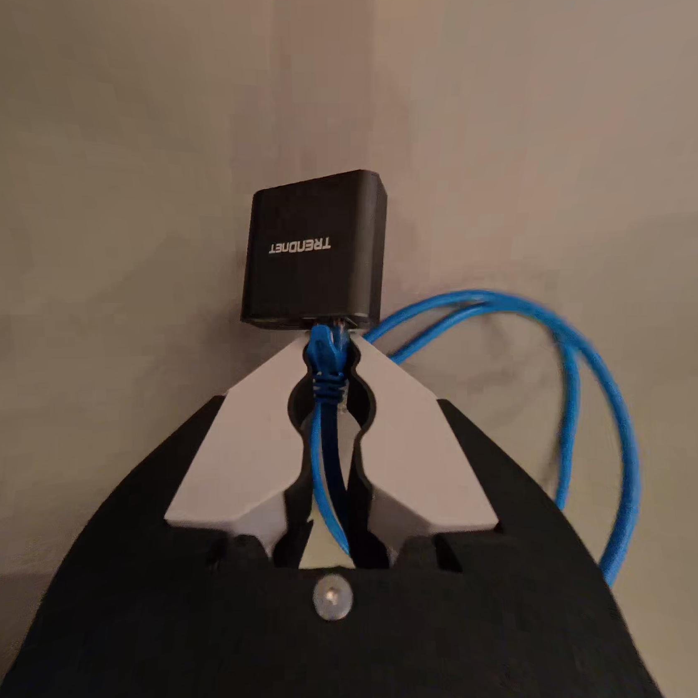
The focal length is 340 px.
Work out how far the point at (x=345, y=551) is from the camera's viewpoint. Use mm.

176

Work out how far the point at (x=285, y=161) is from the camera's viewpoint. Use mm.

174

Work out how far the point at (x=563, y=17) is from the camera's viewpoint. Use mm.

198

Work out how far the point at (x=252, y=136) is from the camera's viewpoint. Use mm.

172

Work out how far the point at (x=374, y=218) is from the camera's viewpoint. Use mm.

117

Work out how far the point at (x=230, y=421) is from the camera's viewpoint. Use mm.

84

